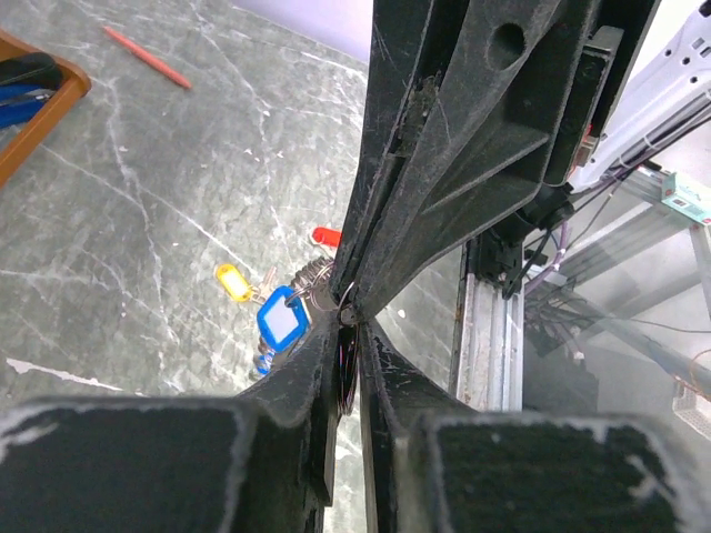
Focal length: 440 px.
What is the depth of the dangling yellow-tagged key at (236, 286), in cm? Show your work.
True size ≈ 4.9 cm
Edges: (221, 265), (247, 300)
Size in pixels = √((247 - 221)² + (300 - 265)²) = 44 px
Depth = focal length · true size / size in pixels = 440 · 4.9 / 44 = 49.0 cm
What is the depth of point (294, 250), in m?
0.525
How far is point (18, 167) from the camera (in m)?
0.461
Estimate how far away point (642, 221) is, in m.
0.899
